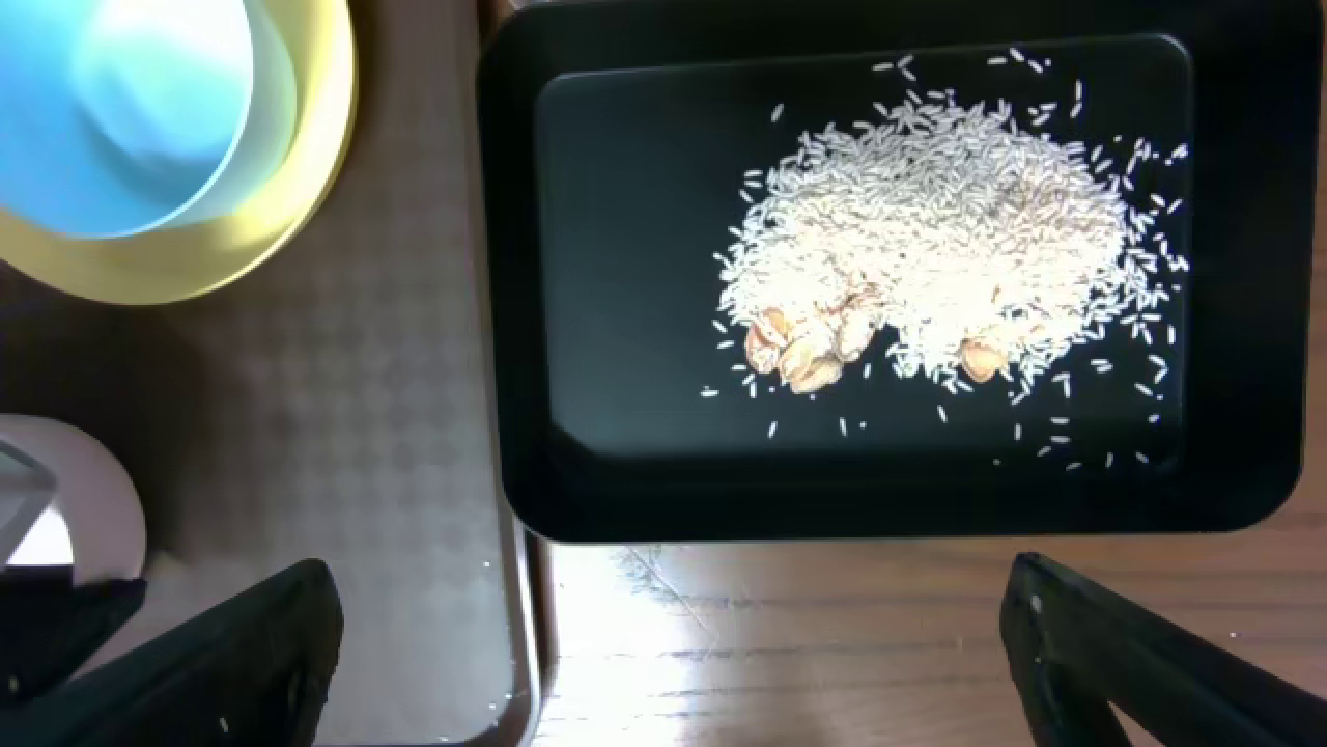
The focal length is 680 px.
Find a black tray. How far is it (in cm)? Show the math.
Pixel: (633, 90)
Endpoints: (492, 270), (1307, 270)
Size in pixels = 1307 − 492 = 815 px
True size ≈ 28.4 cm
Depth = focal length × true size / size in pixels = 680 × 28.4 / 815 = 23.7 cm
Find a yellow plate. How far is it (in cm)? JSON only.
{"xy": [162, 266], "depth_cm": 27.1}
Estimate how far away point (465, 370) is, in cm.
27.7
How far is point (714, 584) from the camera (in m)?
0.28
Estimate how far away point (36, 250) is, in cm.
27.1
